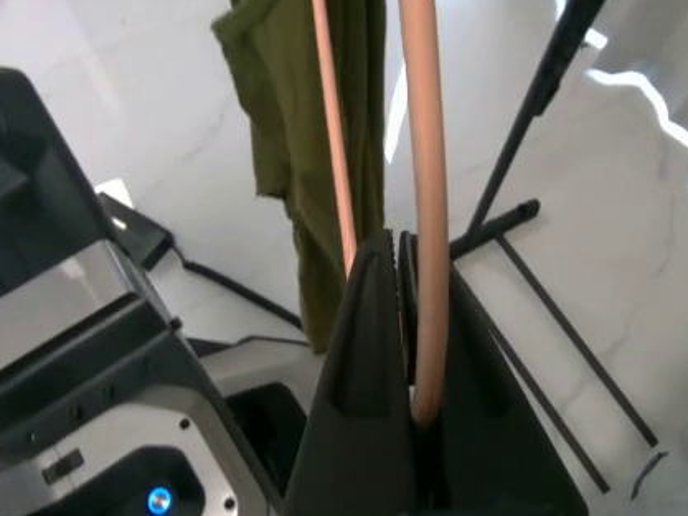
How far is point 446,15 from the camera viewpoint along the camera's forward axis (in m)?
1.527

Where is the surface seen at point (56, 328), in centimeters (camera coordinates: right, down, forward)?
(-20.3, 5.0, 37.8)

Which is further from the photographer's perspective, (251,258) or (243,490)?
(251,258)

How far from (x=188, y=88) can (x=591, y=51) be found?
3.577ft

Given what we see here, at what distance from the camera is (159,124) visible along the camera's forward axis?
1.361 metres

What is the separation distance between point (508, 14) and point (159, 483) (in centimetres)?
156.9

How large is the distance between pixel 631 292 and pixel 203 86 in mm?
1163

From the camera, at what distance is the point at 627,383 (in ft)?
3.631

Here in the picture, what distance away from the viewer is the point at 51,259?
40.3 cm

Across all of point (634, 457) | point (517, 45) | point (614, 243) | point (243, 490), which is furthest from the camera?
point (517, 45)

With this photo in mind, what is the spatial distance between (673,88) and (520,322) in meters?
0.734

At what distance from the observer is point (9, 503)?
0.333 meters

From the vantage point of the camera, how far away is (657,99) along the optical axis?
54.01 inches

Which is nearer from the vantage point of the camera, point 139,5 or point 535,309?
point 535,309

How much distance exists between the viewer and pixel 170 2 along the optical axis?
152.5 cm

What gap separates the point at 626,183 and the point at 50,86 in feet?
4.927

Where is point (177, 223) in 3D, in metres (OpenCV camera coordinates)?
(-0.387, -0.080, 1.249)

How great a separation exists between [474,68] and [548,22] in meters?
0.287

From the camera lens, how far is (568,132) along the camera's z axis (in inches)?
53.80

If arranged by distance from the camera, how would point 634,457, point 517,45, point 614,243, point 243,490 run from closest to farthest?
point 243,490, point 634,457, point 614,243, point 517,45

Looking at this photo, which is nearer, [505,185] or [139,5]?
[505,185]

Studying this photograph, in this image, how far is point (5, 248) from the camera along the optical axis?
1.336 ft

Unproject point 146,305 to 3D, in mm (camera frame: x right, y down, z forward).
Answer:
(-145, 35, 394)
